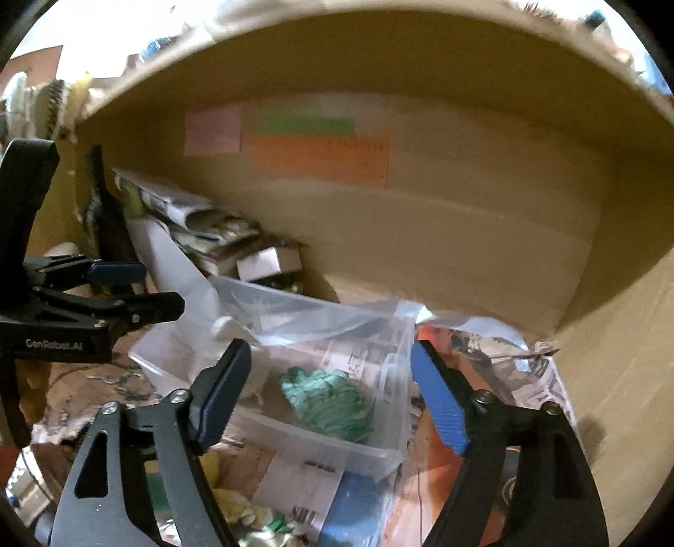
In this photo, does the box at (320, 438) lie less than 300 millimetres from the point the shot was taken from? Yes.
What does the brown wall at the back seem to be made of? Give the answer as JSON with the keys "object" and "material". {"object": "brown back wall", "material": "cardboard"}
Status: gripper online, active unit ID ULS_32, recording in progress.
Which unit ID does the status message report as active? ULS_32
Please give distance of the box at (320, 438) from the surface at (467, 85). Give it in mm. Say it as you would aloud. Three hundred forty-six millimetres.
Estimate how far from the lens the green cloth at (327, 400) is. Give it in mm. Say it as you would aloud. Two hundred thirteen millimetres.
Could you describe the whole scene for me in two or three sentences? A clear plastic bin with a crumpled green item inside sits on a surface covered with printed papers, surrounded by what look like cardboard walls. Black gripper fingers with blue pads reach in from the bottom, and another black device marked GenRobot.AI enters from the left. Stacked papers and a small white box sit behind the bin, and pink, green and orange pieces are stuck to the back wall.
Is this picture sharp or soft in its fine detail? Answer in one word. Soft
